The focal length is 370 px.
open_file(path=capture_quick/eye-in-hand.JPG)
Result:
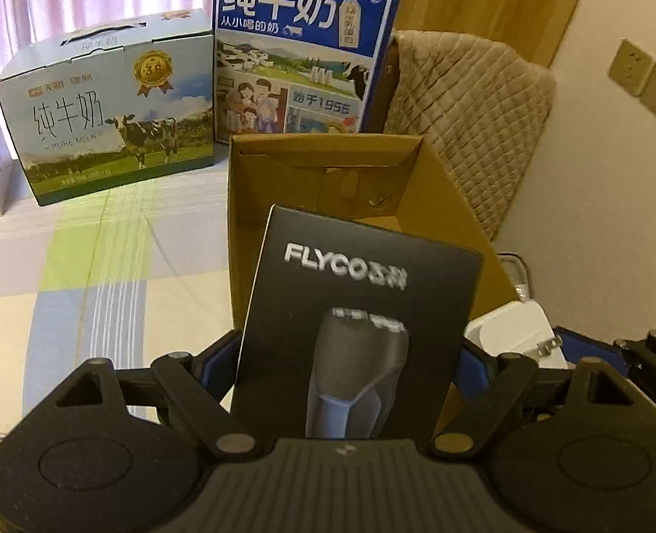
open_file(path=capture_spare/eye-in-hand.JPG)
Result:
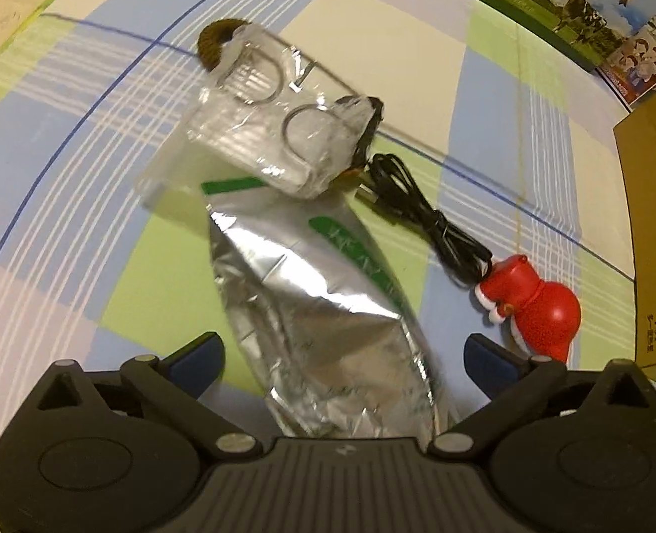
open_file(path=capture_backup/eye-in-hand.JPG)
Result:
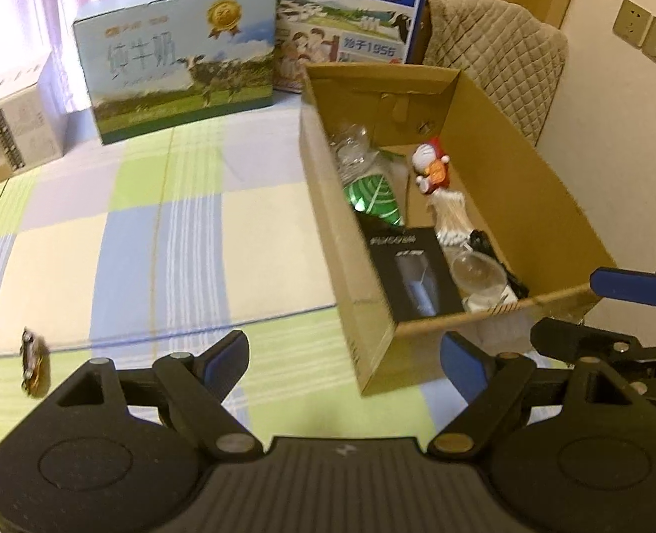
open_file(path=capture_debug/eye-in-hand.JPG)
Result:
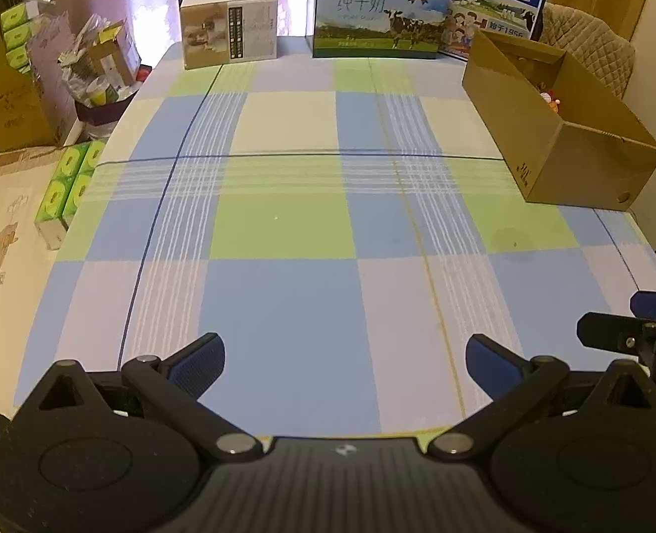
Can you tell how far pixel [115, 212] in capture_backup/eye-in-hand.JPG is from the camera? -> The camera is 399 millimetres from pixel [115, 212] in capture_backup/eye-in-hand.JPG.
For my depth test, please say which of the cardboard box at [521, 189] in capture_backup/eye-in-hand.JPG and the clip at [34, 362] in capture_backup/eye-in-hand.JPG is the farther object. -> I'd go with the cardboard box.
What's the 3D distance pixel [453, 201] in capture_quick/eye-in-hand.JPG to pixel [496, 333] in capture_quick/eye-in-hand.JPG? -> Around 200 millimetres, point to point.
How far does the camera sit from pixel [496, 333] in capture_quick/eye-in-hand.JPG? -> It's about 182 millimetres away.
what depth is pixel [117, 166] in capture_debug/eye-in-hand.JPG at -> 446 millimetres, roughly.
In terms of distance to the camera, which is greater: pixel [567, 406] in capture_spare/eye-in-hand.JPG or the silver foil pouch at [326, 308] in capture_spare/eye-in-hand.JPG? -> The silver foil pouch at [326, 308] in capture_spare/eye-in-hand.JPG lies farther out.
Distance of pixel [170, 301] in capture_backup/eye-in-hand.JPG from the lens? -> That's 343 millimetres.
